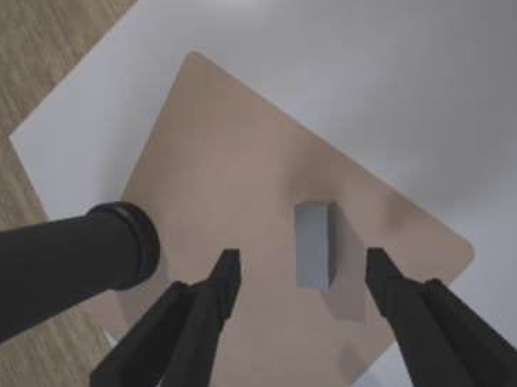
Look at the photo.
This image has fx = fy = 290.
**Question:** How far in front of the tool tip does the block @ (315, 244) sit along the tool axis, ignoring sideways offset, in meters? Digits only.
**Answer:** 0.029

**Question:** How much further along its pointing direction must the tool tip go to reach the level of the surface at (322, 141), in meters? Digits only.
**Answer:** 0.067

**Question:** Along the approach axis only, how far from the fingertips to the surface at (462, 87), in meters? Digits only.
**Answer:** 0.041

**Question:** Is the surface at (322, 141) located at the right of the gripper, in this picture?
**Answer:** Yes

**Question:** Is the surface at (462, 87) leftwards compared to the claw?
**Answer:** No

